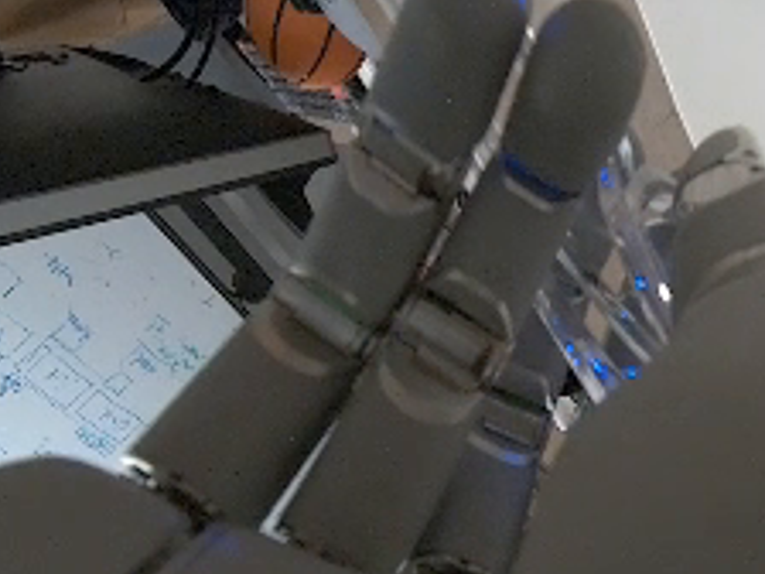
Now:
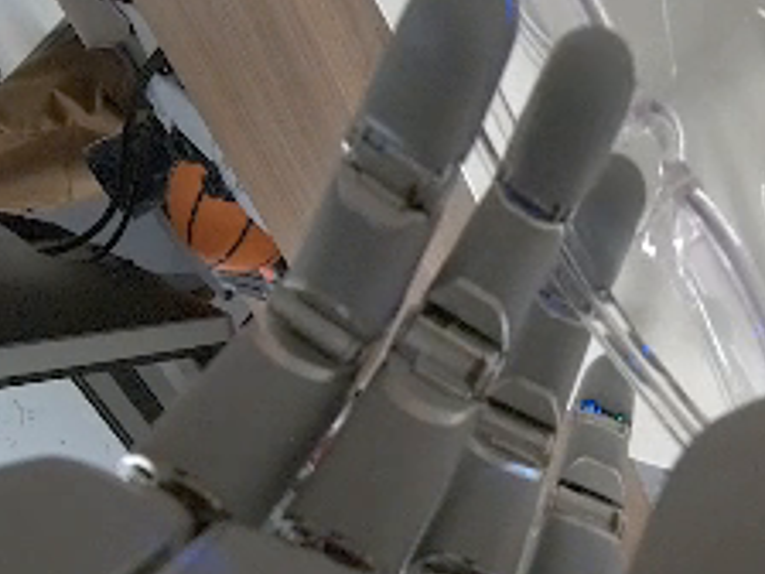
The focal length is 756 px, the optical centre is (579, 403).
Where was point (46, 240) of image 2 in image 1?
[136, 71]
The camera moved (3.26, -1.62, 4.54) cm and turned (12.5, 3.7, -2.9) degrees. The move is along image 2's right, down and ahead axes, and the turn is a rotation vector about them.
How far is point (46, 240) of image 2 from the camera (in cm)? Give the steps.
Same point in image 1: (136, 71)
Lens distortion: small, but non-square pixels can throw off triangulation
Estimated depth ≈ 69.7 cm
